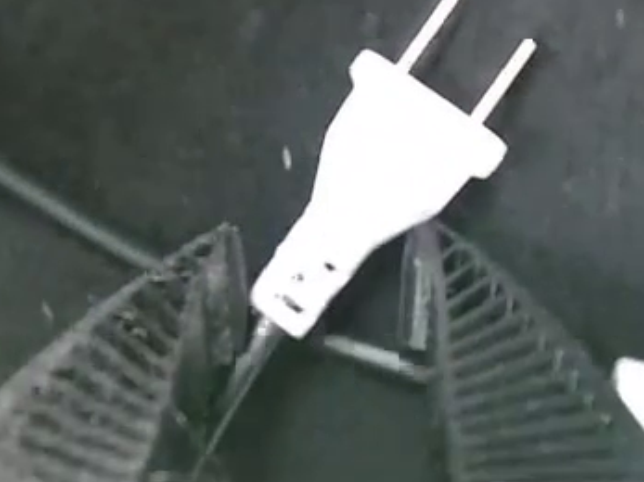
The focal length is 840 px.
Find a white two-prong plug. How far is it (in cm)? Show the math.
Location: (390, 160)
Opposite edges: (323, 140), (452, 197)
Size in pixels = √((452 - 323)² + (197 - 140)²) = 141 px
Actual size ≈ 2.0 cm
Depth = focal length × actual size / size in pixels = 840 × 2.0 / 141 = 11.9 cm
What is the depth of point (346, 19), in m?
0.128
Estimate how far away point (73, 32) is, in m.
0.134
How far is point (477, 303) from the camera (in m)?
0.110
